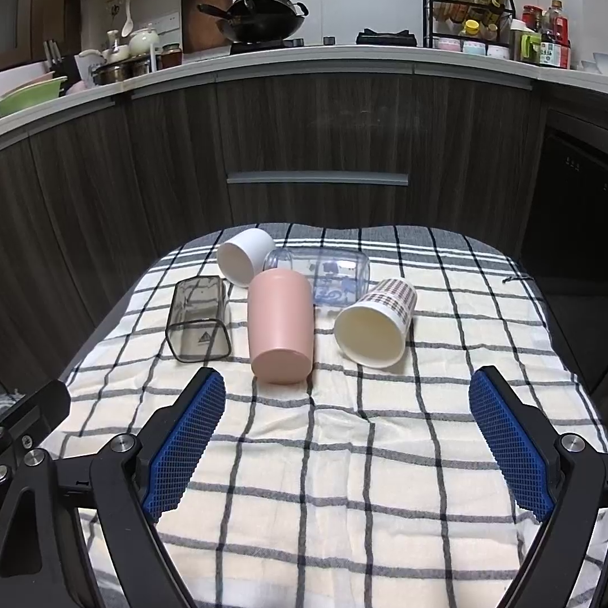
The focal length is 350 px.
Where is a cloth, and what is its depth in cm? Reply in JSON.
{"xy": [352, 494], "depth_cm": 23.4}
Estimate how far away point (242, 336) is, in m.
0.390
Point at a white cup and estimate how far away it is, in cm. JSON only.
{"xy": [371, 331], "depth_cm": 33.4}
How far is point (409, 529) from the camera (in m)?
0.207
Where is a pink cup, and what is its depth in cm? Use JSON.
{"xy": [280, 294], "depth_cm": 34.8}
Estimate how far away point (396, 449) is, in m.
0.268
